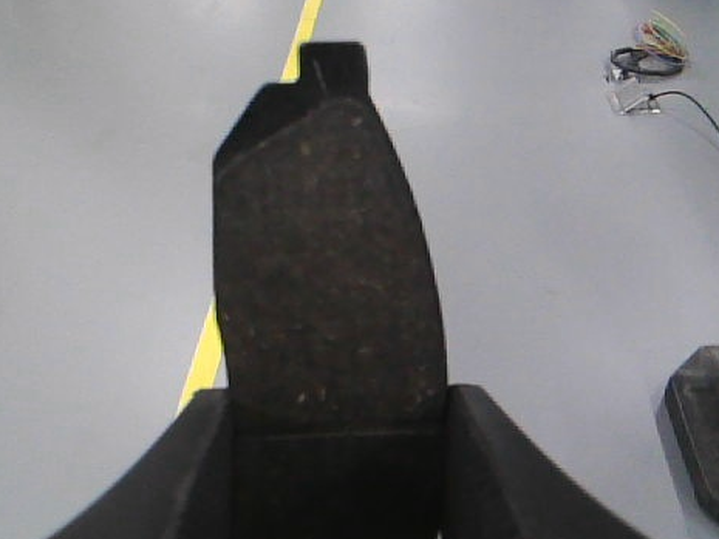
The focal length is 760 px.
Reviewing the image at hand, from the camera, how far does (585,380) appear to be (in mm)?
1395

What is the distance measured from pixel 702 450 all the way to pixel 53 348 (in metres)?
1.183

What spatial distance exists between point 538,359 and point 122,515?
1.402 metres

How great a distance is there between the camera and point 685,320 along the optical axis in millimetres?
1491

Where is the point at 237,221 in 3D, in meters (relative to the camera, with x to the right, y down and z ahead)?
(-0.020, -0.008, 0.127)

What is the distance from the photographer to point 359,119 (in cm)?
12.8

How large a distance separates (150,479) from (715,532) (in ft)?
4.159

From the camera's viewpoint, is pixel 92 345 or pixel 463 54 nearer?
pixel 92 345

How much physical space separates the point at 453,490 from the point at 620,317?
147.3cm

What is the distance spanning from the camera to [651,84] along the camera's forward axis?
214.0 cm

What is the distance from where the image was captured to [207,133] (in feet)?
6.805

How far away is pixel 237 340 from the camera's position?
125 millimetres

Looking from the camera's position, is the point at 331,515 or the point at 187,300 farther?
the point at 187,300

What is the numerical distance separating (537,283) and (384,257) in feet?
4.921

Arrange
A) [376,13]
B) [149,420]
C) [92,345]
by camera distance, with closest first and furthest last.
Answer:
[149,420] < [92,345] < [376,13]

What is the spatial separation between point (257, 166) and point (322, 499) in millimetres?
56

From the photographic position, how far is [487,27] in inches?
97.41

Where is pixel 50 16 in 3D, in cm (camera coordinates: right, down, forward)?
(-113.0, -92.9, 275.9)

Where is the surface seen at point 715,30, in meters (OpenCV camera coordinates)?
(1.088, -0.737, 2.373)

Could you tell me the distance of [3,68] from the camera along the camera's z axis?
96.82 inches

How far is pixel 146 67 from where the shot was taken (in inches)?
94.40

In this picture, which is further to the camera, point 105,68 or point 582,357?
point 105,68

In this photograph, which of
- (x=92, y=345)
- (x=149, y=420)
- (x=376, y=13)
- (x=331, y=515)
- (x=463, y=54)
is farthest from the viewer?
(x=376, y=13)
